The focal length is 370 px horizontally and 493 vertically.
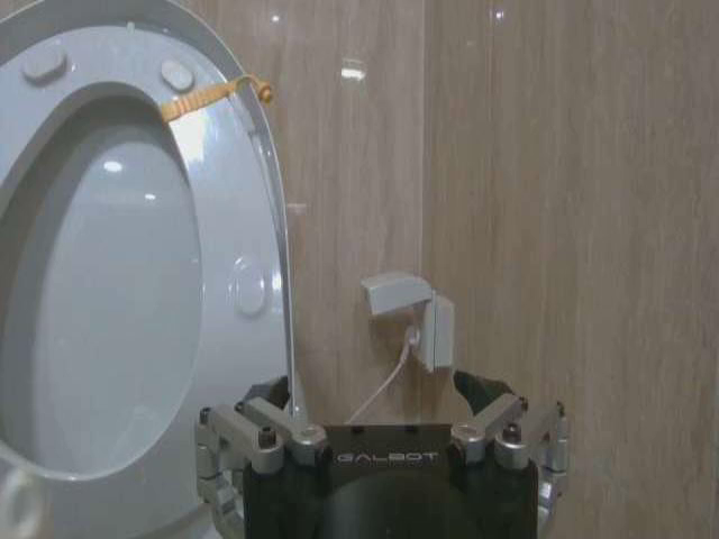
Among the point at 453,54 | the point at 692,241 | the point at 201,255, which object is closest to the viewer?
the point at 692,241

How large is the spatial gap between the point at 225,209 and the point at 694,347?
420 millimetres

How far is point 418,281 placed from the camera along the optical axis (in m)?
0.653

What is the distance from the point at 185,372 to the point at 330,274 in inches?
13.90

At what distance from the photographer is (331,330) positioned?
0.718m

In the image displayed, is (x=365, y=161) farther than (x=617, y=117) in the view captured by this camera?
Yes

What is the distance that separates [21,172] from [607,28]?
23.49 inches

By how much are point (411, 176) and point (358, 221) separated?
0.132 meters

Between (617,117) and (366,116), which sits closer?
(617,117)

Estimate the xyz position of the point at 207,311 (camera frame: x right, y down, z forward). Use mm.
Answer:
(-150, 25, 353)

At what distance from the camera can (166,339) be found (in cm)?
40.8

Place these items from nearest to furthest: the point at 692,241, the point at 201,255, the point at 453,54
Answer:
the point at 692,241
the point at 201,255
the point at 453,54

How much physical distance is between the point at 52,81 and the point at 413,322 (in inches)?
22.97

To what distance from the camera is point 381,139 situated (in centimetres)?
74.7

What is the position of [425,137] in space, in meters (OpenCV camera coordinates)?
(0.131, -0.219, 0.767)

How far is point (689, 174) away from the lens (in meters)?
0.283

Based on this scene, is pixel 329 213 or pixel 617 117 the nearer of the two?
pixel 617 117

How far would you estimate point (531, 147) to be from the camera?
463 millimetres

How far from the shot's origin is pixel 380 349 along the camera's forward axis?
73.3cm

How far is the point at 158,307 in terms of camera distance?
41.2cm

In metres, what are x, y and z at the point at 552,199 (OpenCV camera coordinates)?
(0.221, -0.068, 0.427)

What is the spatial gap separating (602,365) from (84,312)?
539mm

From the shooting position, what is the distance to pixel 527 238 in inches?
18.46
